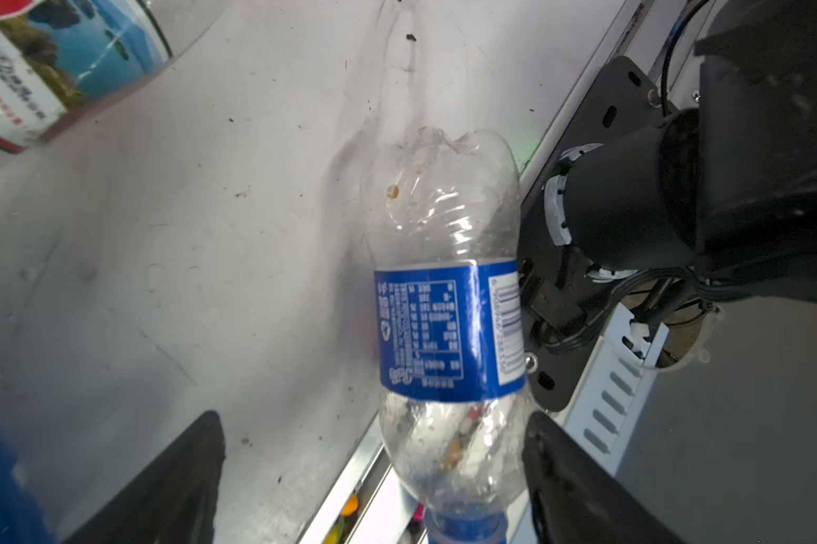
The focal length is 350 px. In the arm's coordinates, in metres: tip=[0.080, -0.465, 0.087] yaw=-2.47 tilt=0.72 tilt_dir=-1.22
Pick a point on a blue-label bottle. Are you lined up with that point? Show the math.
Blue-label bottle: at (450, 327)
Spot straight below the gripper: (335, 386)
Error right in the image: about 0.029 m
Error up in the image: about 0.025 m
Image right, in the arm's axes = (cos(yaw), sin(yaw)) = (cos(-2.47), sin(-2.47)) = (-0.783, -0.622)
Image up, in the arm's axes = (-sin(yaw), cos(yaw)) = (0.622, -0.783)
Move = error right * image right + error up * image up = 0.029 * (-0.783, -0.622) + 0.025 * (0.622, -0.783) = (-0.007, -0.038) m
New position = tip + move = (0.080, -0.465) + (-0.007, -0.038) = (0.073, -0.503) m
Distance to move = sqrt((-0.007)^2 + (-0.038)^2) = 0.039 m
Lined up (within 0.02 m)? 0.039 >= 0.02, so no
